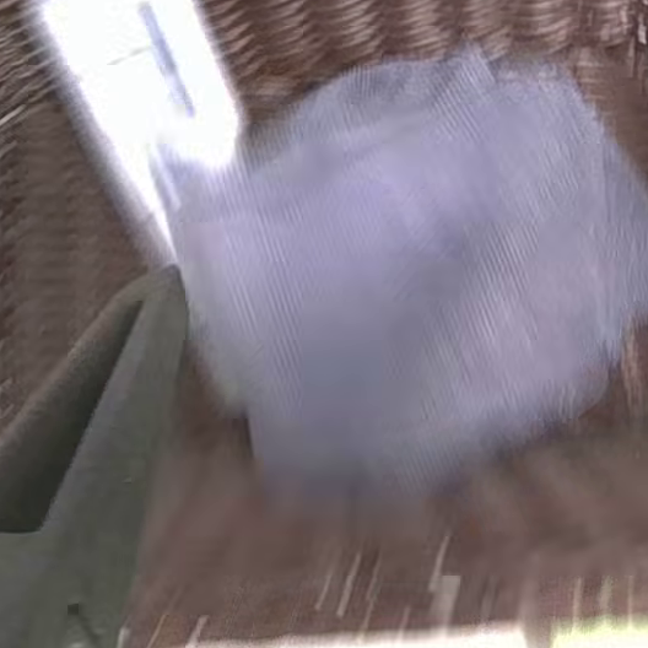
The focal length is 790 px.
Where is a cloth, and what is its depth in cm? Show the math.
Location: (417, 275)
Endpoints: (210, 381), (623, 154)
Size in the image = sqrt((623 - 210)^2 + (381 - 154)^2) = 471 px
True size: about 16.5 cm
Depth = focal length * true size / size in the image = 790 * 16.5 / 471 = 27.7 cm
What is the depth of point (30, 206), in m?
0.283
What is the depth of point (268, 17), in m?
0.271
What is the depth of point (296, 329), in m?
0.272
